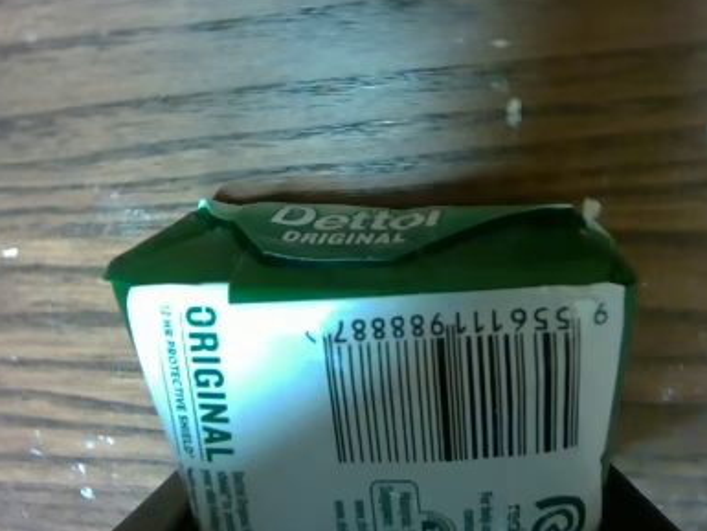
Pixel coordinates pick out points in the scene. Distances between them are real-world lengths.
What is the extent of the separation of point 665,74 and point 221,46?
0.06 m

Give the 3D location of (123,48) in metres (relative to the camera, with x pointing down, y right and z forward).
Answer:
(-0.029, -0.030, 0.080)

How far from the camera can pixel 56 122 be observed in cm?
8.7

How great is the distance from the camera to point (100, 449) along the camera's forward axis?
0.11 metres

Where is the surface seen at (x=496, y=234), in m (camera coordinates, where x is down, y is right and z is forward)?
(-0.004, 0.017, 0.071)

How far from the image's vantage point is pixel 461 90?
7.4 cm

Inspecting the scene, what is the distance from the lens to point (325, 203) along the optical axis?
84 millimetres

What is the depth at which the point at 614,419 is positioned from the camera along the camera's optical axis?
0.06 m

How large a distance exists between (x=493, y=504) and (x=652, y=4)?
60 millimetres

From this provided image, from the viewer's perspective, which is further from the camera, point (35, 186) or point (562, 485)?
point (35, 186)

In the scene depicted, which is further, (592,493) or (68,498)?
(68,498)

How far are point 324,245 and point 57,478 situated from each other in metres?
0.08

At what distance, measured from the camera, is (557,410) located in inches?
2.44

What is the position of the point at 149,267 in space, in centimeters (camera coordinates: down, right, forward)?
(0.0, -2.2, 6.7)

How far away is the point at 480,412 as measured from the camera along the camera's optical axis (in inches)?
2.46

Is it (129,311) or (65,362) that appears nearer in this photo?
(129,311)

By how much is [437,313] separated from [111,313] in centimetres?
6.1

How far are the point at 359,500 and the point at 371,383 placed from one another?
0.01m

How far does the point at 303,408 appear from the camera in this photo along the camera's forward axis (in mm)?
64

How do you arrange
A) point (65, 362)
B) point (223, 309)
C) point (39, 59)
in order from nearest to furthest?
point (223, 309) → point (39, 59) → point (65, 362)

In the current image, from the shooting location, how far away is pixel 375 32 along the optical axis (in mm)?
73

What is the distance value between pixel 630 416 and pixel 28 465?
109 mm

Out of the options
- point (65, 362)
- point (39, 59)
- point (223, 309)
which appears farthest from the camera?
point (65, 362)
